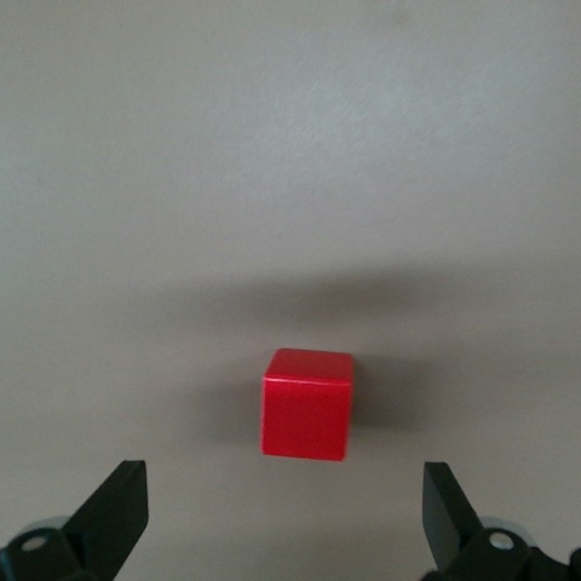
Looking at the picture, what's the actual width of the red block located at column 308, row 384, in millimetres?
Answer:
Approx. 47 millimetres
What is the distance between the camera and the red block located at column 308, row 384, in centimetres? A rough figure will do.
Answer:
Approx. 25 centimetres
